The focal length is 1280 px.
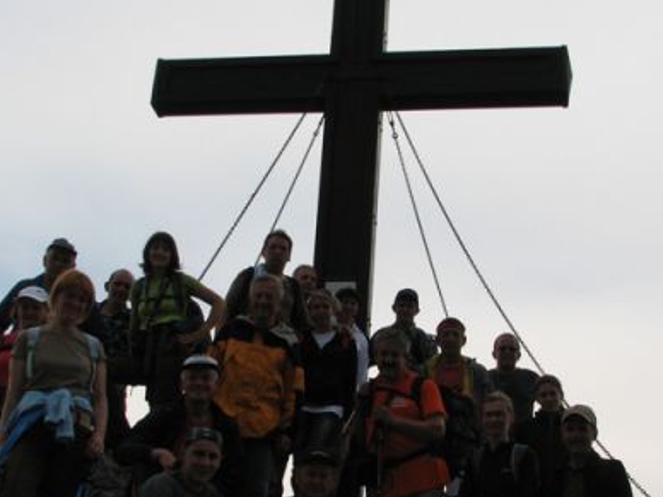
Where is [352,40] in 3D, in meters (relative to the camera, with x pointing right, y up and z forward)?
(0.18, 1.80, 11.13)

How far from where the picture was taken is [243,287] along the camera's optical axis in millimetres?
8764

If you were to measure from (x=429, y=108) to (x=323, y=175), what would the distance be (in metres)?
1.11

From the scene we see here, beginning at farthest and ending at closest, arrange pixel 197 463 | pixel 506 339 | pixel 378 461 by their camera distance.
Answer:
pixel 506 339 > pixel 378 461 > pixel 197 463

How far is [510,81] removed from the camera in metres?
10.7

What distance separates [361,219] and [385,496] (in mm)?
3044

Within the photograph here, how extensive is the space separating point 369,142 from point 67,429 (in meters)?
4.76

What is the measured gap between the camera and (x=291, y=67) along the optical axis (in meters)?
11.1

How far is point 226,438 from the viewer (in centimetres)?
714

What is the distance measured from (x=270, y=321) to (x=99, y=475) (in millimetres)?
1443

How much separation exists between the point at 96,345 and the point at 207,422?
2.55ft

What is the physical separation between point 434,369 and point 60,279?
312cm

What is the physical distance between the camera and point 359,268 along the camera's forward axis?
1012 cm

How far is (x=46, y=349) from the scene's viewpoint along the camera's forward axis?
6953mm

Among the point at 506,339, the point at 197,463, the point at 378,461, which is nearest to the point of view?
the point at 197,463

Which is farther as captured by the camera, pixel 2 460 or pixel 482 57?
pixel 482 57

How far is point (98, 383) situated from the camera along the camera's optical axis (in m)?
7.09

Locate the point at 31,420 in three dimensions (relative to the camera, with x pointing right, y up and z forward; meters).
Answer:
(-1.58, -0.91, 6.66)

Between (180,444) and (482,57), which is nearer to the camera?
(180,444)

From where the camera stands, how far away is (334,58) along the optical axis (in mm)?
11062

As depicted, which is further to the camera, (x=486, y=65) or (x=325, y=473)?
(x=486, y=65)

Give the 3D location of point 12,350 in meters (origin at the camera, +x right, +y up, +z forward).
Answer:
(-1.75, -0.56, 6.95)

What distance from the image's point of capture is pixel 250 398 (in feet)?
25.1
